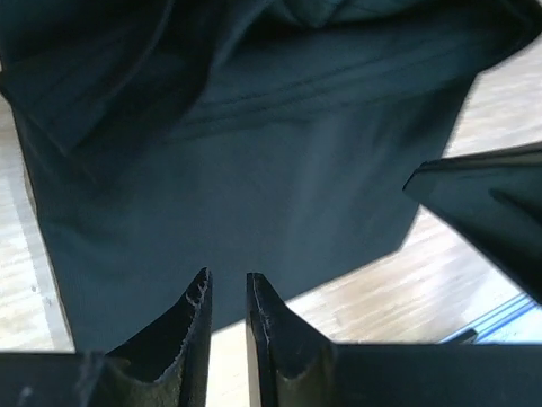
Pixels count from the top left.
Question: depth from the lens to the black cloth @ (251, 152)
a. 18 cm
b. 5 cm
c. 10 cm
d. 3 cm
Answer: a

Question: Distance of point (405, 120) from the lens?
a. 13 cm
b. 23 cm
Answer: b

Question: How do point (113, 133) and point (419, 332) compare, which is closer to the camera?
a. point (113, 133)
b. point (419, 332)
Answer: a

